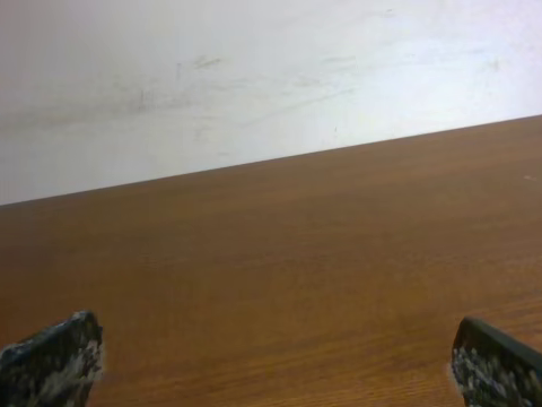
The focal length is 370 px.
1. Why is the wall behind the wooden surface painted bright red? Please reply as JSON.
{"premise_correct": false, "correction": "The wall is white or pale grey, not bright red."}
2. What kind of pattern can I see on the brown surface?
It has a fine wood grain of thin streaks running along it.
3. How far away does the point at x=256, y=387 sit from the point where this was shot?
270 millimetres.
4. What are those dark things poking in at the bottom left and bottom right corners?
They are the gripper's two fingers, dark with shiny, mottled surfaces.
5. Does the white wall at pixel x=204, y=79 or the point at x=46, y=366 sit farther from the camera?
The white wall at pixel x=204, y=79.
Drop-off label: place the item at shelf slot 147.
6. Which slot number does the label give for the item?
Slot 147
